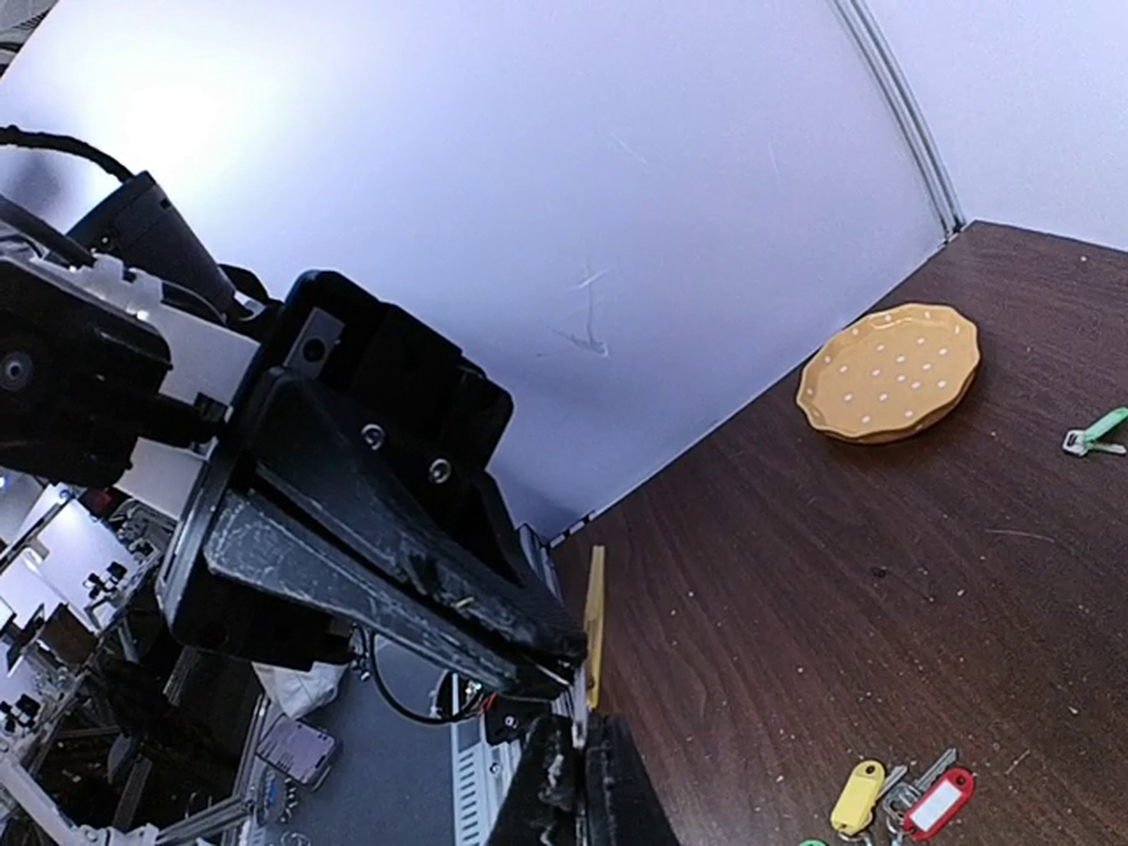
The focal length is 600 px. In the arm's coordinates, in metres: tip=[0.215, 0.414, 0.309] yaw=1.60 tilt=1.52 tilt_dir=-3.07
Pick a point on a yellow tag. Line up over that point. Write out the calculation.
Yellow tag: pixel (852, 815)
Spot straight below the gripper: (581, 739)
Gap right in the image ≈ -0.004 m
Gap up in the image ≈ 0.079 m (measured in the arm's xy plane; from this camera angle, the point appears below the landing spot)
Image right, in the arm's axes = (cos(yaw), sin(yaw)) = (cos(1.60), sin(1.60)) = (-0.029, 1.000)
Image up, in the arm's axes = (-sin(yaw), cos(yaw)) = (-1.000, -0.029)
Move = gap right × image right + gap up × image up = -0.004 × (-0.029, 1.000) + 0.079 × (-1.000, -0.029) = (-0.079, -0.006) m
Target = tip + move = (0.215, 0.414) + (-0.079, -0.006) = (0.136, 0.408) m
Length of the move = √((-0.079)² + (-0.006)²) = 0.079 m
Lined up to begin with (within 0.02 m)? 0.079 ≥ 0.02, so no
